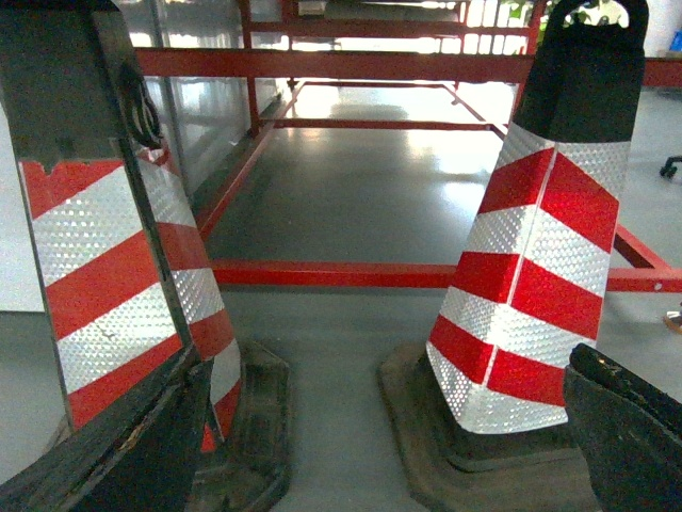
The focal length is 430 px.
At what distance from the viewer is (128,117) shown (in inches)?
16.50

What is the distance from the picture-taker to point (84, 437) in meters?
0.07

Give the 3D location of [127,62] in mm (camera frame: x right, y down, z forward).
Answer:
(-224, -204, 429)

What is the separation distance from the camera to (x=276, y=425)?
685 mm

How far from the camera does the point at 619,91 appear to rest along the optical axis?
46.1cm

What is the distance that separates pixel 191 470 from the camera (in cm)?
8.3

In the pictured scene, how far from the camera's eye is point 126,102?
41.7 centimetres

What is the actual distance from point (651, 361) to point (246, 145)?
66.64 inches

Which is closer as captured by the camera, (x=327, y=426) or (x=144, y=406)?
(x=144, y=406)

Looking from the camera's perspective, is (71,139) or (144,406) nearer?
(144,406)

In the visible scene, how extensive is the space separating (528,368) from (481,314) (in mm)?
99

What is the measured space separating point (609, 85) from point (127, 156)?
503 millimetres

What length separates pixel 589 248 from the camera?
53.0 cm

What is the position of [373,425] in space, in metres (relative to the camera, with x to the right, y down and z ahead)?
(0.038, 0.278, 0.752)

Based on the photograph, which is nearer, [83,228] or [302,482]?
[83,228]

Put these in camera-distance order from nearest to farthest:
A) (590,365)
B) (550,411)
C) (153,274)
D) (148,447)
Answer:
(148,447) → (590,365) → (153,274) → (550,411)

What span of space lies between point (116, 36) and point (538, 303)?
1.827ft

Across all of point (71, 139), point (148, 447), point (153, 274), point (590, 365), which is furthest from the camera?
point (153, 274)

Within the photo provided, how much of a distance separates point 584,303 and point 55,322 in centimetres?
64.2

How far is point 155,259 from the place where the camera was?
1.509 ft

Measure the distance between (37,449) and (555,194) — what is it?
2.664ft

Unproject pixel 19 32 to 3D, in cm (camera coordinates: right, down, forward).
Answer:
(-28.6, -20.2, 37.1)

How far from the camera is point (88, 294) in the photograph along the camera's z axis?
46.7cm
